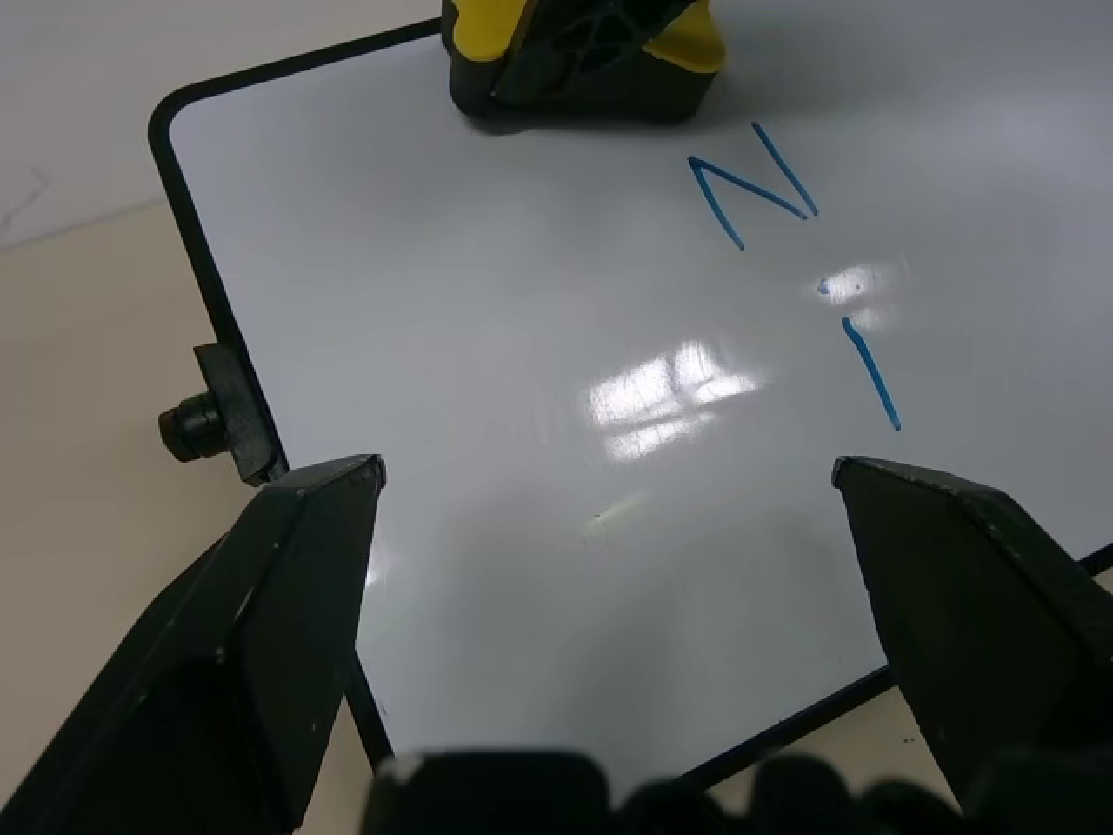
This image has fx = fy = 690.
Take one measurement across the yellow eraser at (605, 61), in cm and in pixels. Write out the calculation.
Actual size ≈ 7.0 cm
Edge pixels: (451, 61), (724, 61)
Size in the image = 724 − 451 = 273 px
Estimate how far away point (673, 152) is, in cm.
18.2
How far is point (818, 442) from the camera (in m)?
0.164
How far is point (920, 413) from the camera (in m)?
0.168
